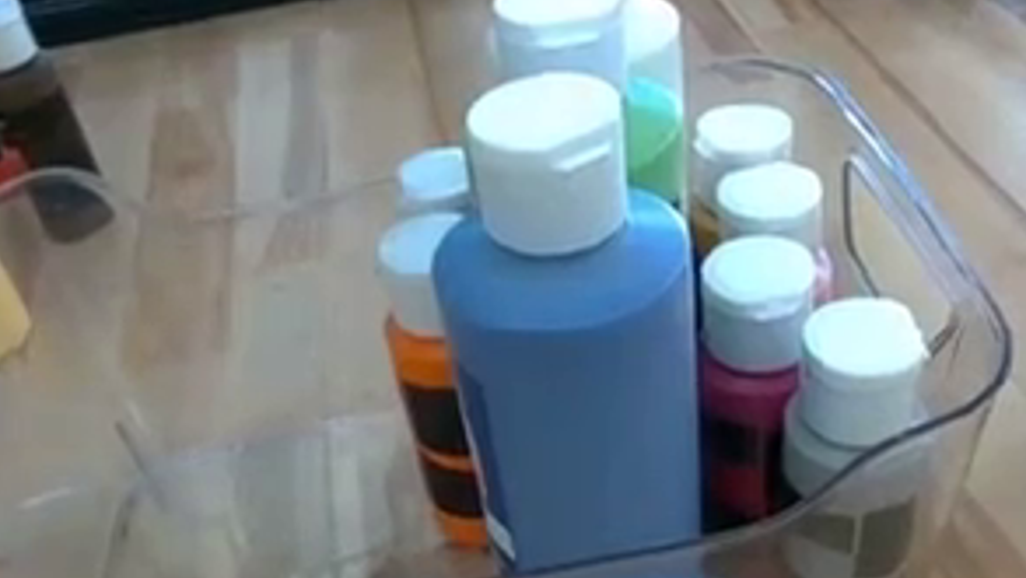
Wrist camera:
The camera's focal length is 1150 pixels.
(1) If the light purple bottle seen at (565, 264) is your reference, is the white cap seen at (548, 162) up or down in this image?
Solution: up
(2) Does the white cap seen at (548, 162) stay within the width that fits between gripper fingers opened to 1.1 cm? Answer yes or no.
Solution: no
